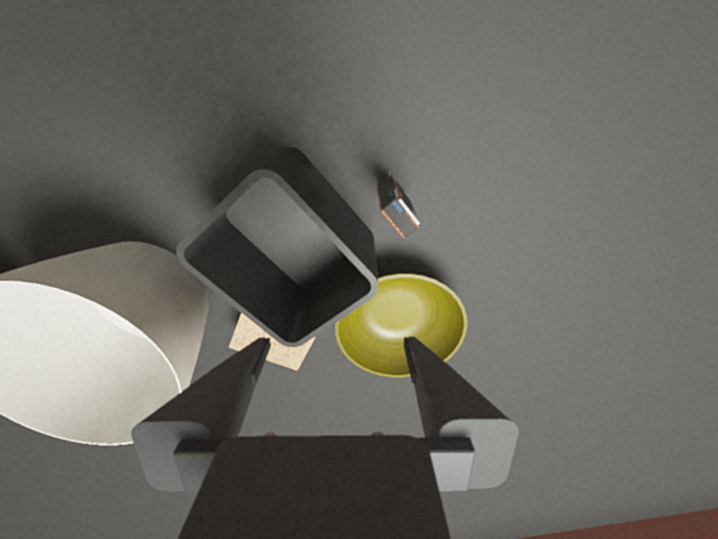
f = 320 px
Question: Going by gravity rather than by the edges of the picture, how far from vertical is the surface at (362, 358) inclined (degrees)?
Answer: 24

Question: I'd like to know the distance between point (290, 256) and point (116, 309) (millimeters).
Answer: 150

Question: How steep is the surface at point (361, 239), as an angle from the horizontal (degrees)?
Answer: 90

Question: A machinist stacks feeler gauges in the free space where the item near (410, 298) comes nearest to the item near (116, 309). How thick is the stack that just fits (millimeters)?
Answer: 130

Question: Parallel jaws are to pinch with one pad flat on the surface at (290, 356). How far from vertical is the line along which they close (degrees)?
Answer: 0

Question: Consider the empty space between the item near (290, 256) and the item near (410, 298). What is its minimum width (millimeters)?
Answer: 11

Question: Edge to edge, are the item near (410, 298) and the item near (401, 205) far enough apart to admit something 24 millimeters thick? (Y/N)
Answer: Y.

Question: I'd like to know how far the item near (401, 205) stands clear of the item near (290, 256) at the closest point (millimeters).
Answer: 33

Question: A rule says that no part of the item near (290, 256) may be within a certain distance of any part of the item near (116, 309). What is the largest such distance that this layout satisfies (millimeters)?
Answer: 46

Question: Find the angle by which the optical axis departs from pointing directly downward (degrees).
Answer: 30

